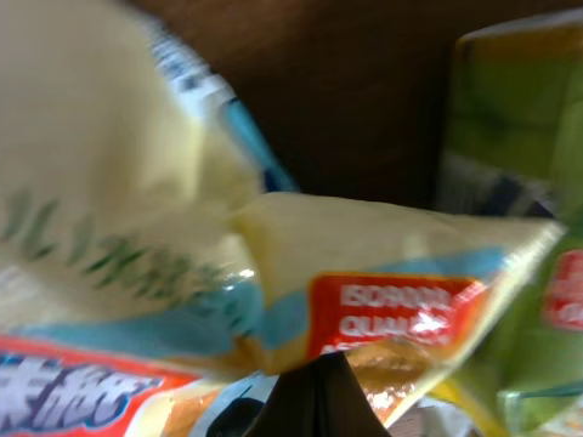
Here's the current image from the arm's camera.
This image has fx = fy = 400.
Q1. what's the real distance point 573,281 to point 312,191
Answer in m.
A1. 0.069 m

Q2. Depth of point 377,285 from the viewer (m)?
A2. 0.078 m

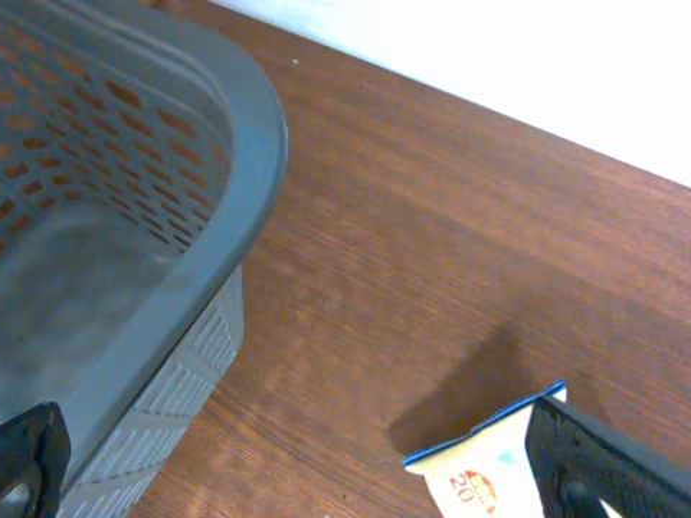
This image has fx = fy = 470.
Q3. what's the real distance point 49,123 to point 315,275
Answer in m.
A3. 0.258 m

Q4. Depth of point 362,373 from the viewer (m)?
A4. 0.421 m

